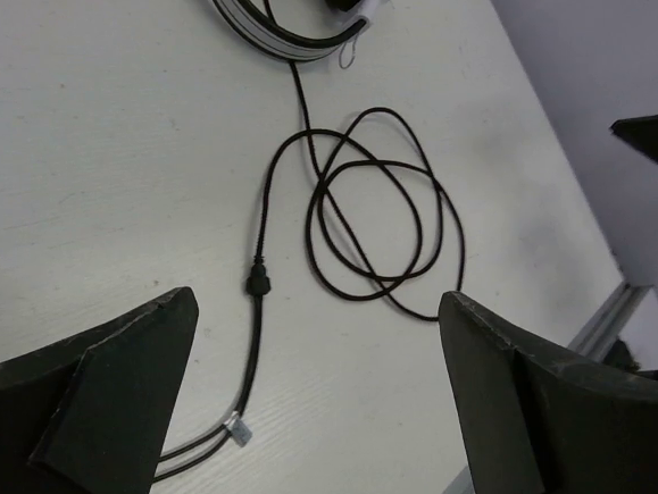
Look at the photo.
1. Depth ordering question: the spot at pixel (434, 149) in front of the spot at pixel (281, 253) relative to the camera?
no
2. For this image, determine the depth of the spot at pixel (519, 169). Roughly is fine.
That's 0.60 meters.
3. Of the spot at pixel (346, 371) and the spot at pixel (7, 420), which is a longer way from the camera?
Looks like the spot at pixel (346, 371).
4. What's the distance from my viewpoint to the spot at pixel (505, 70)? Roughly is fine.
Around 0.66 meters.
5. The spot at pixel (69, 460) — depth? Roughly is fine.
The depth is 0.08 meters.
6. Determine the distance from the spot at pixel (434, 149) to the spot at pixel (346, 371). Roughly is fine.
That's roughly 0.28 meters.
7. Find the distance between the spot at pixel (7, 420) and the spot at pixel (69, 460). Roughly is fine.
~0.02 meters
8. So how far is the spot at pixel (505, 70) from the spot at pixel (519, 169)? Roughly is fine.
The distance is about 0.17 meters.
